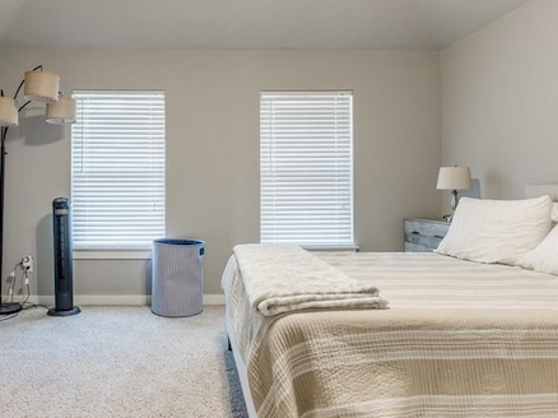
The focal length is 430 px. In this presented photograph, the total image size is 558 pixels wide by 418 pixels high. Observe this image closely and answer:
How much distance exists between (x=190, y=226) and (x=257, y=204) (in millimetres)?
694

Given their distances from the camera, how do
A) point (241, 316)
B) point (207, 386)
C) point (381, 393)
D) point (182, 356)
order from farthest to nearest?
point (182, 356) > point (207, 386) > point (241, 316) > point (381, 393)

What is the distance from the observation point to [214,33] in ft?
12.9

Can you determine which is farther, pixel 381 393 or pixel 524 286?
pixel 524 286

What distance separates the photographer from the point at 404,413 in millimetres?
1360

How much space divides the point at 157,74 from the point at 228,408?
314 cm

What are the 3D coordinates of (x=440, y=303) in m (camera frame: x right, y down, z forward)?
(0.54, 0.32, 1.58)

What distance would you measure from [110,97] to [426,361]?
3.75 meters

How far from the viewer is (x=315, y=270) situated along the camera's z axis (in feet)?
5.99

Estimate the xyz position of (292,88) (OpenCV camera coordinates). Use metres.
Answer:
(0.12, -1.20, 4.29)

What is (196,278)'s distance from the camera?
3.81 m

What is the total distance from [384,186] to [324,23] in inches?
66.1

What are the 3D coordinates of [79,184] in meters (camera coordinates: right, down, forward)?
(-1.96, -0.24, 4.06)

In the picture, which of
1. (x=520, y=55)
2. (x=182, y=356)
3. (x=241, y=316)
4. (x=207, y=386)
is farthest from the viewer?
(x=520, y=55)

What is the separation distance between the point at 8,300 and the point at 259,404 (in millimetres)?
3554

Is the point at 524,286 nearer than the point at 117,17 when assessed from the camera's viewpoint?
Yes

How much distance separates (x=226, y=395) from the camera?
2.29m

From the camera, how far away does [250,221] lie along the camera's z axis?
4.26 meters

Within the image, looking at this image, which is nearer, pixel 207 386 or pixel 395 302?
pixel 395 302

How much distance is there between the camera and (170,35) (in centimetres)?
390

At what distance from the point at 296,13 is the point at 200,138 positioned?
4.73 ft

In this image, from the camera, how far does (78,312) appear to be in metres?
3.70

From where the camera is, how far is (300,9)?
12.6ft
